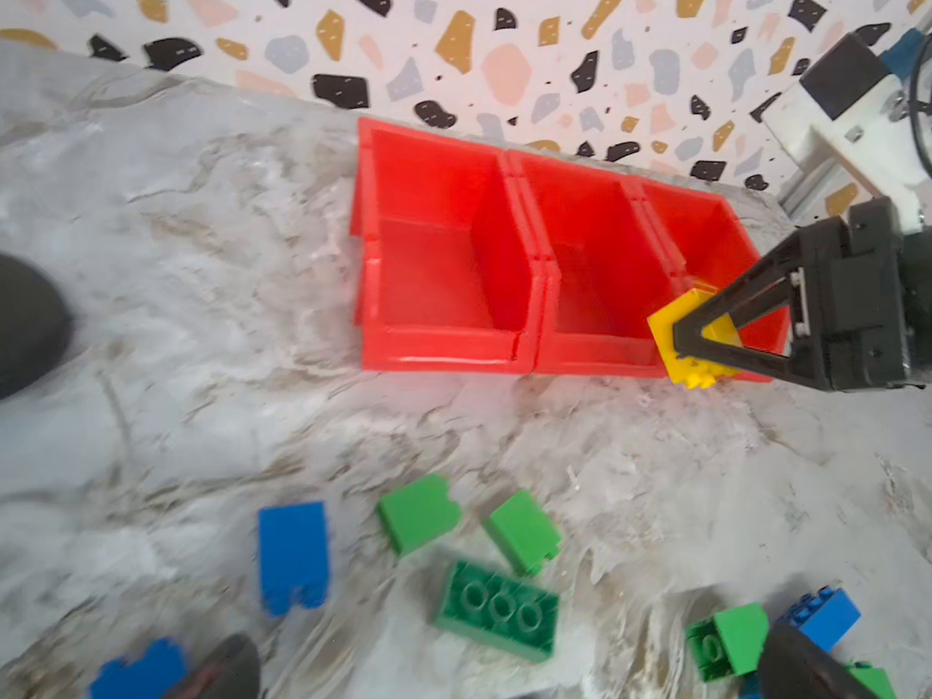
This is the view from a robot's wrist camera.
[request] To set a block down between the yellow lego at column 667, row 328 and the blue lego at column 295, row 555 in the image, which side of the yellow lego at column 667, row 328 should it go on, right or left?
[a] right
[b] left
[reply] b
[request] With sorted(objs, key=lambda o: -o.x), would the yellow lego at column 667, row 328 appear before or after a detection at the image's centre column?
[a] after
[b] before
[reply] b
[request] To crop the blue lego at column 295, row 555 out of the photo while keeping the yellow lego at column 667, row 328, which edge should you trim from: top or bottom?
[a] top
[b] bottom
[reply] b
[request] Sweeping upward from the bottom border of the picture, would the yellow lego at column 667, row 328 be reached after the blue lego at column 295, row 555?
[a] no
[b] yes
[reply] b
